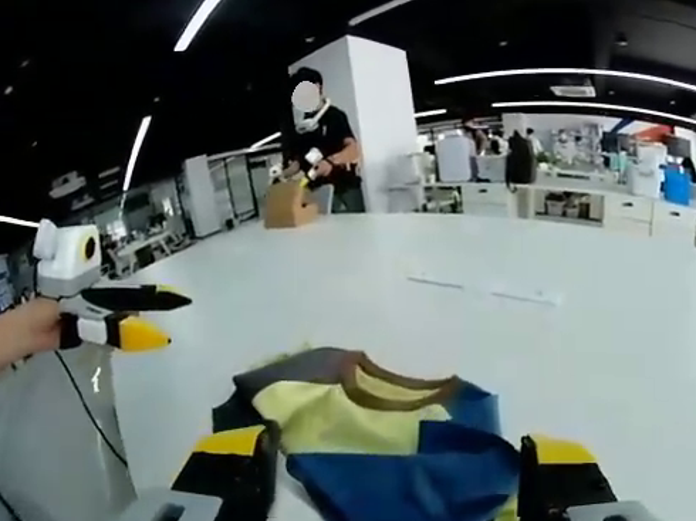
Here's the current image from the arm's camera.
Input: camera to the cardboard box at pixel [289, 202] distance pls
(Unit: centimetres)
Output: 139.2
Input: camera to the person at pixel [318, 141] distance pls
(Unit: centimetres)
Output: 156.6
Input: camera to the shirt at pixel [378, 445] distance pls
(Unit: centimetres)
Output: 21.6
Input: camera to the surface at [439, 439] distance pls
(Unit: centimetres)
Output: 18.3
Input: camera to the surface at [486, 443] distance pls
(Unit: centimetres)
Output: 16.2
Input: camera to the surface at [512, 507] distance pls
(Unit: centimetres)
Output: 12.7
